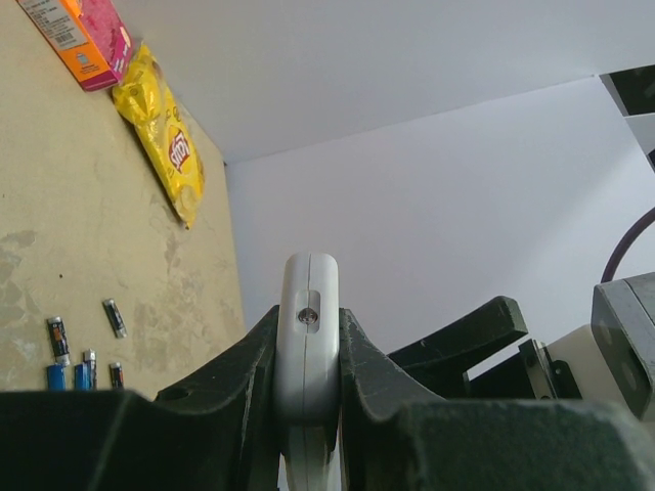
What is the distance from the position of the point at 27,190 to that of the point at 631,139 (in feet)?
3.630

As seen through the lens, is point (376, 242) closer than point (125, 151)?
No

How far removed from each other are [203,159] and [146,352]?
0.456m

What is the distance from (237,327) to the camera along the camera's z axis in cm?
79.0

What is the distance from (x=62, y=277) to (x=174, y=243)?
0.238 meters

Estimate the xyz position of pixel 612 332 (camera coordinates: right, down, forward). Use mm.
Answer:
(108, 33, 152)

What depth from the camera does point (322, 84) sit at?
78.5 cm

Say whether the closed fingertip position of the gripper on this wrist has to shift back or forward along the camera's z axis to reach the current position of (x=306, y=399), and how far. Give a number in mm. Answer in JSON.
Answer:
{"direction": "back", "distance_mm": 52}

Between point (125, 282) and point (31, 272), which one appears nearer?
point (31, 272)

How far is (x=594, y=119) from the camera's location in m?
0.916

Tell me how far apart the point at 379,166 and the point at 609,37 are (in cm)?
54.3

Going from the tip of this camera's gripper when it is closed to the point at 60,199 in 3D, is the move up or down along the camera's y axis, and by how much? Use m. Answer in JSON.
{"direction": "up", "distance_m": 0.071}

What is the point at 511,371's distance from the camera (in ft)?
0.691

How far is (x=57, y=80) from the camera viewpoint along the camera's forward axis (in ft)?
1.340

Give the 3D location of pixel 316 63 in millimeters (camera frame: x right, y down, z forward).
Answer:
(-32, -339, 729)

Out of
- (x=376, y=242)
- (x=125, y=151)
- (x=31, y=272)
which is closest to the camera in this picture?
(x=31, y=272)

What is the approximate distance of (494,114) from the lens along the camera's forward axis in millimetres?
950

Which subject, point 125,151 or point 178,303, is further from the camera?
point 178,303

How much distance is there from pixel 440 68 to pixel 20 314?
0.804 m

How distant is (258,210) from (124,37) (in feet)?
1.633

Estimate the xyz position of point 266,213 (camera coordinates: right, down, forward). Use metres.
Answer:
(-0.159, -0.083, 0.941)

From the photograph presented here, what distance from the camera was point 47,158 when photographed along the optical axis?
37.0 centimetres

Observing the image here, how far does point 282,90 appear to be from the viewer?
0.777m

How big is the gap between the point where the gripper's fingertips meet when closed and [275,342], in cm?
4.1

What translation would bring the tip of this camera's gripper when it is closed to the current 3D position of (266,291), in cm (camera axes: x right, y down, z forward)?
(-14.1, 6.9, 73.6)

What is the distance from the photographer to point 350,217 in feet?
2.999

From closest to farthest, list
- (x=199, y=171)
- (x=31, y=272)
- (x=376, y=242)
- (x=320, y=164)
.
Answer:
(x=31, y=272), (x=199, y=171), (x=376, y=242), (x=320, y=164)
